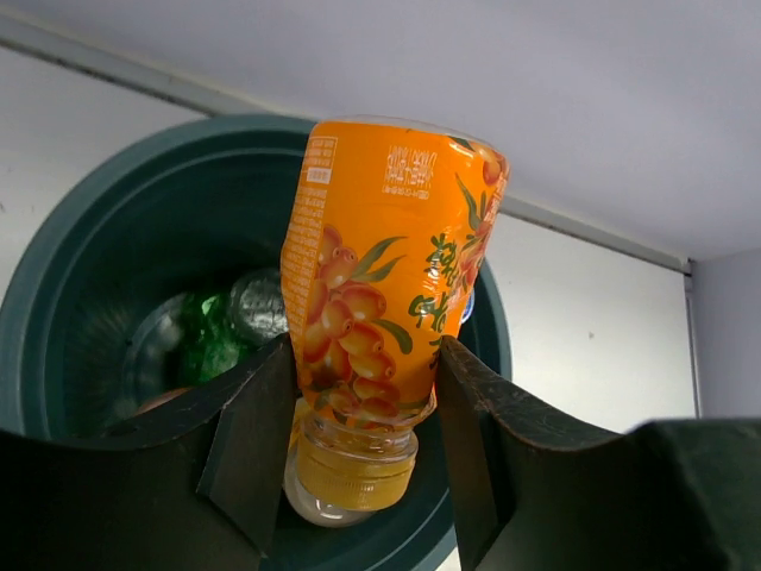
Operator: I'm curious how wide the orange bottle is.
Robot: 0.048 meters
